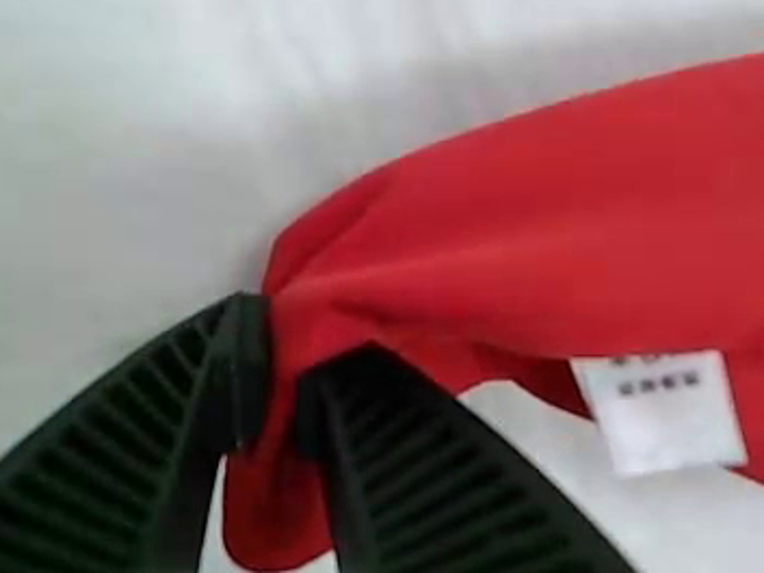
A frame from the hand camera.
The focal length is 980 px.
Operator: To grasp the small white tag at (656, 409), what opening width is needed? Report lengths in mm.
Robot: Maybe 18 millimeters.
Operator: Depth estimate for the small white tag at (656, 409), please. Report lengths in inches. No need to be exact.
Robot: Roughly 5 inches.
